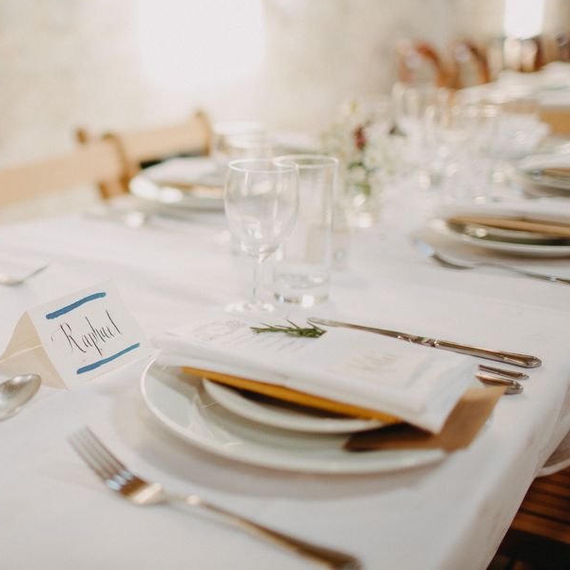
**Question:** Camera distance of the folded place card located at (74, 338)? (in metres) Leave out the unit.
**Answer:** 0.900

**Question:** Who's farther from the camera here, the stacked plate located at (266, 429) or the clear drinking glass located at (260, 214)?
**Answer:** clear drinking glass

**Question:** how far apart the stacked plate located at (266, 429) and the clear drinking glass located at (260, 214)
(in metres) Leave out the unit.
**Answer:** 0.243

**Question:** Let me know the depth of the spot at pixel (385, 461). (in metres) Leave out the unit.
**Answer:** 0.734

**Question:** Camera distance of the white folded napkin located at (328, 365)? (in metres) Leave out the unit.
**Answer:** 0.798

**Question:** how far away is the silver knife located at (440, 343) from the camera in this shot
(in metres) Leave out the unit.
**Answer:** 0.919

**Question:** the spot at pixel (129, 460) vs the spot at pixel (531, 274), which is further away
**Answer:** spot at pixel (531, 274)

